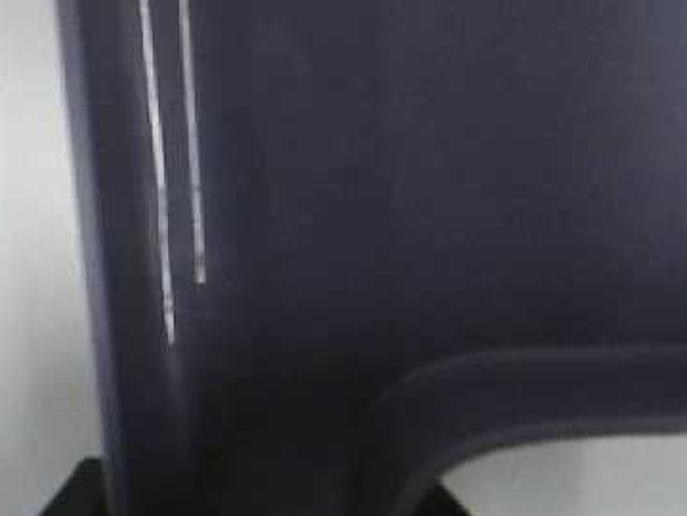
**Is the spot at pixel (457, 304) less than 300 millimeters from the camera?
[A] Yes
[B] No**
[A] Yes

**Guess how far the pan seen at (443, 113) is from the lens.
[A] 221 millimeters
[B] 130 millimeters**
[B] 130 millimeters

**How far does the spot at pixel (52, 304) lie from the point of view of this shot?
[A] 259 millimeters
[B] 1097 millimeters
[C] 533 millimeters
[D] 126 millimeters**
[D] 126 millimeters

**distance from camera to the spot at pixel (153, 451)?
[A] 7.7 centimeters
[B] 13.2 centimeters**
[B] 13.2 centimeters

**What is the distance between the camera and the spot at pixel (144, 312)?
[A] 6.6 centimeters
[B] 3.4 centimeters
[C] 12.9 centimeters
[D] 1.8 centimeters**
[C] 12.9 centimeters

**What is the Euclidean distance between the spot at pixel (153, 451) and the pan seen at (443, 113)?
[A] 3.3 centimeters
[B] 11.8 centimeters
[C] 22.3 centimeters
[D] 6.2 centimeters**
[D] 6.2 centimeters

